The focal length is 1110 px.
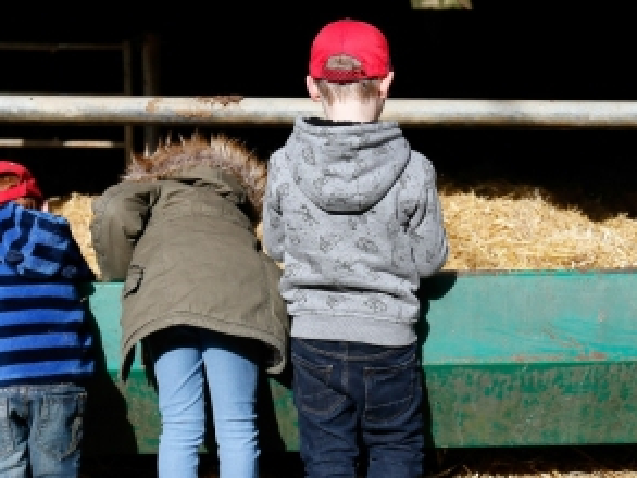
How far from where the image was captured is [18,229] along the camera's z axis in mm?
2598

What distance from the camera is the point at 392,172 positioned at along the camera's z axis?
253 cm

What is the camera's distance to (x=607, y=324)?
2.83 metres

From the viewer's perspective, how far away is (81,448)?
2734mm

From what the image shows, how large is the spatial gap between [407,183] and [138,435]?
3.18 feet

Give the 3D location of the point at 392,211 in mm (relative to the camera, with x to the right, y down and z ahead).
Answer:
(169, -62, 2538)

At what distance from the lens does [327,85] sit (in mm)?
2567

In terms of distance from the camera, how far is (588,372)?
280 cm

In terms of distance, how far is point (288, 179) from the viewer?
2.62m

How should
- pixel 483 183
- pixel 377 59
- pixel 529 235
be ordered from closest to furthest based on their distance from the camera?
pixel 377 59
pixel 529 235
pixel 483 183

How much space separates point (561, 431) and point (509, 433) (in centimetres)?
14

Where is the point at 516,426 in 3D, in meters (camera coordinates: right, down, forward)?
(0.52, 0.49, 2.90)

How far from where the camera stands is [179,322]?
2.53 m

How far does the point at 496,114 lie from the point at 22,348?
4.19ft

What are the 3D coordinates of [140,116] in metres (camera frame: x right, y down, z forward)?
(-0.45, -0.31, 2.81)

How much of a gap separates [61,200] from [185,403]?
4135 mm

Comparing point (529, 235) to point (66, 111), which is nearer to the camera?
point (66, 111)

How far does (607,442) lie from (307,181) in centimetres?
110

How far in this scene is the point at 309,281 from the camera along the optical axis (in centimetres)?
256

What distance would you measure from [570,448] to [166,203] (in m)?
1.45

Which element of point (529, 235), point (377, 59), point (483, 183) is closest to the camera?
point (377, 59)

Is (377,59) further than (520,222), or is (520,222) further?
(520,222)

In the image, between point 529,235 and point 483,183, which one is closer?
point 529,235
